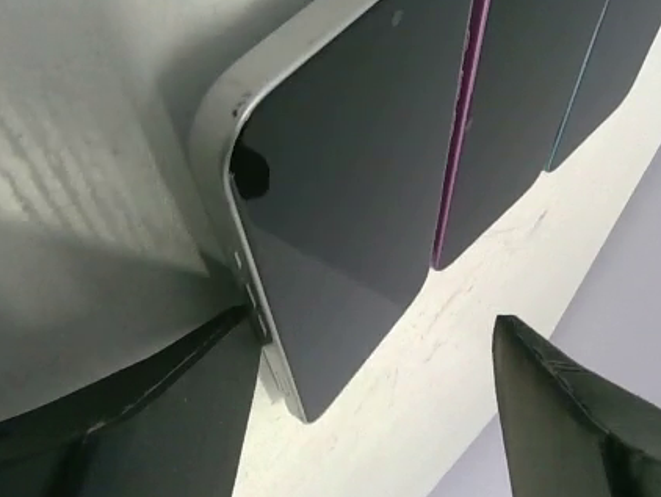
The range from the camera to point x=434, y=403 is 44 cm.
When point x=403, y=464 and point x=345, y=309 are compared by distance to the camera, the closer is point x=345, y=309.
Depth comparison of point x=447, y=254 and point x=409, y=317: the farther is point x=409, y=317.
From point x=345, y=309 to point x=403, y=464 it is 37 cm.
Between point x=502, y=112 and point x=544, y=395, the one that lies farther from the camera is point x=502, y=112.
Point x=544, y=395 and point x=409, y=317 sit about 17 cm from each other.
